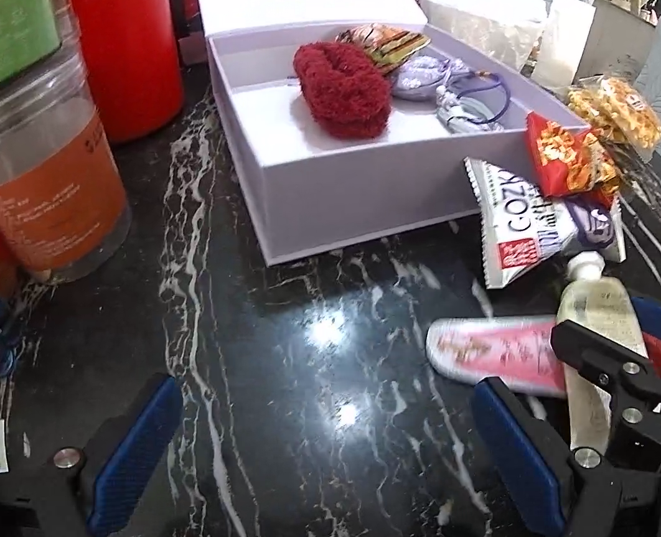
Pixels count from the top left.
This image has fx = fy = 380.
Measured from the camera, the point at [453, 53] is 0.311 meters away.
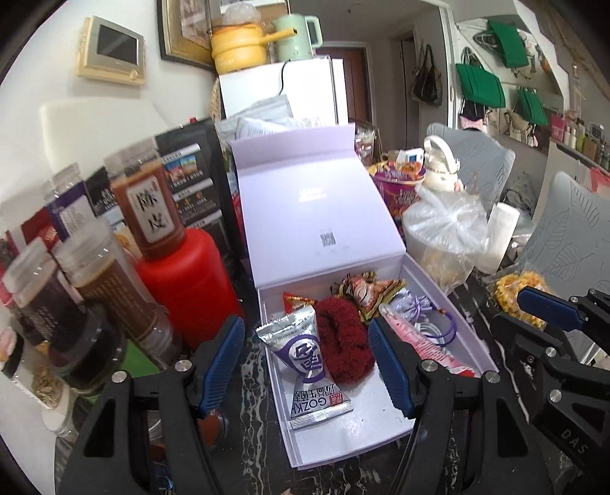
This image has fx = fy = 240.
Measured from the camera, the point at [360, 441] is 0.181 meters away.
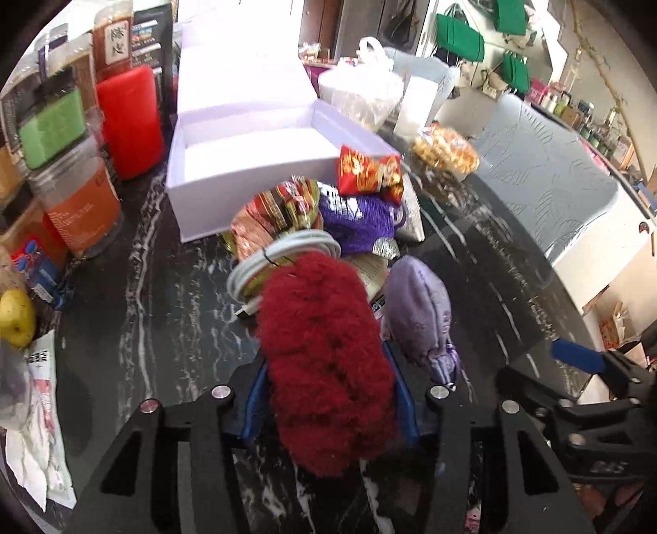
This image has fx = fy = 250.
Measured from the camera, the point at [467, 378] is 0.159 meters away.
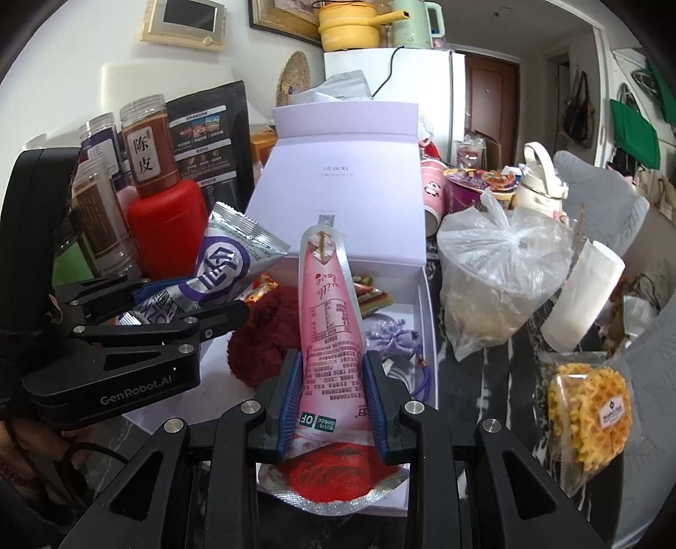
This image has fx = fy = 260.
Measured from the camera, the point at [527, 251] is 0.192 meters away.
